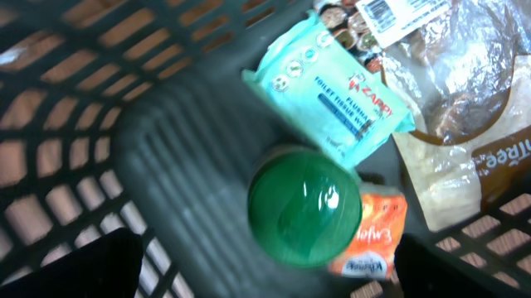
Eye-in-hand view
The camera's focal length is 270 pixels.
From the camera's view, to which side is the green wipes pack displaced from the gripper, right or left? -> right
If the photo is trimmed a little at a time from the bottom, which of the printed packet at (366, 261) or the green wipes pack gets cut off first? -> the printed packet
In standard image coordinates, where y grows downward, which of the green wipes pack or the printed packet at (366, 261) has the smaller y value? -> the green wipes pack
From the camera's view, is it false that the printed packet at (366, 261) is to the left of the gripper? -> yes
